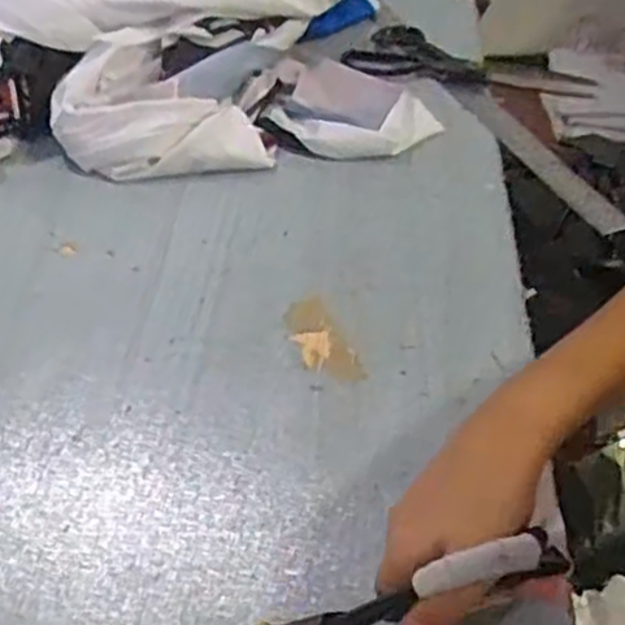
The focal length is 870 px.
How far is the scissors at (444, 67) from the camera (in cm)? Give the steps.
Opposite edges: (341, 55), (598, 83)
Real size across the line of sight ≈ 24.6 cm
Size in pixels = √((598 - 341)² + (83 - 55)²) = 259 px
Depth = focal length × real size / size in pixels = 870 × 24.6 / 259 = 82.6 cm
